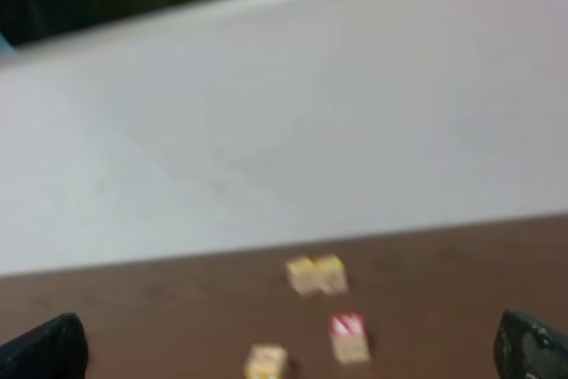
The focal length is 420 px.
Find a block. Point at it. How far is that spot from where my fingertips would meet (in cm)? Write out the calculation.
Where the fingertips would meet: at (281, 348), depth: about 9.5 cm
Block: at (267, 363), depth: about 36.9 cm
Forward = object depth - fingertip depth = 36.9 - 9.5 = 27.4 cm
Right of the fingertips: about -1.3 cm
Down from the fingertips: about 11.4 cm
Distance = sqrt(forward^2 + right^2 + down^2) = sqrt(27.4^2 + (-1.3)^2 + 11.4^2) = 29.7 cm
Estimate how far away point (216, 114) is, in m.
0.60
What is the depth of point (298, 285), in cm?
51.9
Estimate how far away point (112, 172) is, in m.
0.66
